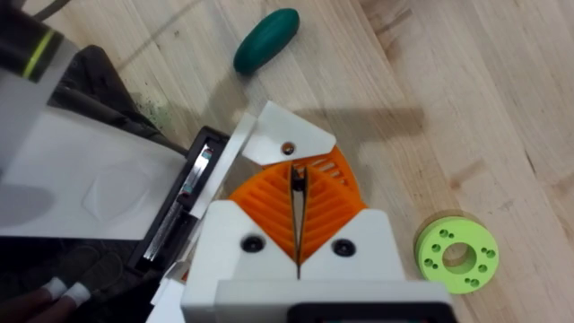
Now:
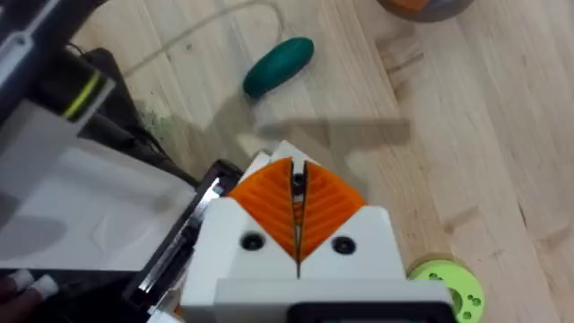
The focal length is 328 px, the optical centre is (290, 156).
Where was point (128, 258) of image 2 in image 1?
[127, 228]
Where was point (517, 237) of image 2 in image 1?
[527, 185]
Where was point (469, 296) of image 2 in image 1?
[483, 249]
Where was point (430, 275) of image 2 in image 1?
[441, 232]
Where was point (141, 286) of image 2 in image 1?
[145, 255]
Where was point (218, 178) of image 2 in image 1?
[206, 143]
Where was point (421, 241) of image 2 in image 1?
[429, 200]
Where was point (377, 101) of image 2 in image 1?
[369, 64]
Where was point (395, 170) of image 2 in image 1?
[395, 132]
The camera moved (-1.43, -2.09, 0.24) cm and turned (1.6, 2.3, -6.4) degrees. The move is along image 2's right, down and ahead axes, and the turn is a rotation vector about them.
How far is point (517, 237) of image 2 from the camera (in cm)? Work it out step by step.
Same point in image 1: (527, 185)
Lens distortion: small
Corrected for the turn = (527, 185) rotated by (-1.6, -2.3, 6.4) degrees = (503, 218)
Parallax in y = 218 - 237 = -19 px
Pixels from centre = 218 - 156 = 62 px
Depth = (focal length * move down - pixels from centre * move ahead) / parallax = (328 * (-2.09) - 62 * 0.24) / (-19) = (-685.52 - 14.88) / (-19) = -700.4 / (-19) = 36.9 cm
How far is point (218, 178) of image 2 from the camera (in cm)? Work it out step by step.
Same point in image 1: (206, 143)
Lens distortion: small
Corrected for the turn = (206, 143) rotated by (-1.6, -2.3, 6.4) degrees = (193, 142)
Parallax in y = 142 - 178 = -36 px
Pixels from centre = 142 - 156 = -14 px
Depth = (focal length * move down - pixels from centre * move ahead) / parallax = (328 * (-2.09) - (-14) * 0.24) / (-36) = (-685.52 - (-3.36)) / (-36) = -682.16 / (-36) = 18.9 cm
